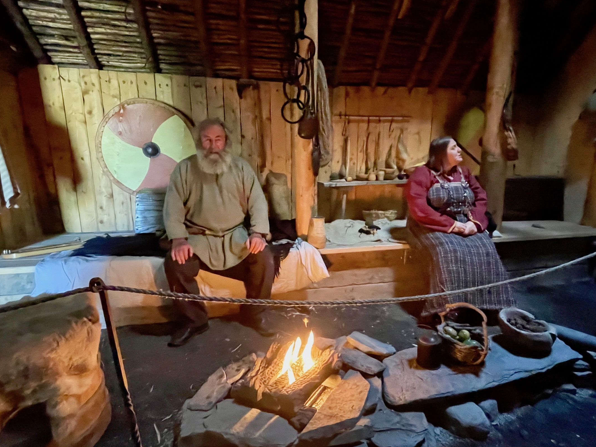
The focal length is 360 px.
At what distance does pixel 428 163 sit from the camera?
9.80 feet

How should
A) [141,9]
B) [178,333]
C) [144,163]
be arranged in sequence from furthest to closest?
[144,163], [141,9], [178,333]

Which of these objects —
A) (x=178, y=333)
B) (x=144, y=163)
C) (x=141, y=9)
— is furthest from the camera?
(x=144, y=163)

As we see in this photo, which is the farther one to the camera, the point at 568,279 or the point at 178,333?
the point at 568,279

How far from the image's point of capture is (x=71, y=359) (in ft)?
5.40

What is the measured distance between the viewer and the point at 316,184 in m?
3.93

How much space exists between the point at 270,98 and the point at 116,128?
5.21 feet

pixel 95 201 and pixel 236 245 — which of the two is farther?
pixel 95 201

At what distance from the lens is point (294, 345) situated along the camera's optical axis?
205cm

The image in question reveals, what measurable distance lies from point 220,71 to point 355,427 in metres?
3.51

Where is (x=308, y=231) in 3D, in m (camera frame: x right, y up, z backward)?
(0.10, -0.07, -3.14)

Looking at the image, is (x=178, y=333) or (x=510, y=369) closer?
(x=510, y=369)

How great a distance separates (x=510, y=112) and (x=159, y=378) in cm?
364

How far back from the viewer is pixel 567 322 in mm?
2748

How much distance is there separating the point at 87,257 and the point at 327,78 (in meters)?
2.97

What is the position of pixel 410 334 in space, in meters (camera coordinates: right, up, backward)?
(0.84, -0.83, -2.64)

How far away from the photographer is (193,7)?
318 cm

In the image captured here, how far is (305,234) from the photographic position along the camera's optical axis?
128 inches

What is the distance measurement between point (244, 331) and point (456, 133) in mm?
3534

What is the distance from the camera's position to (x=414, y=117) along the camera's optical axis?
4370mm

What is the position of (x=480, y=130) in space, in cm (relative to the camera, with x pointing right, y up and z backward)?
(225, 114, -438)

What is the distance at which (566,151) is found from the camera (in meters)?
4.20

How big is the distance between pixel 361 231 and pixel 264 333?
1437mm
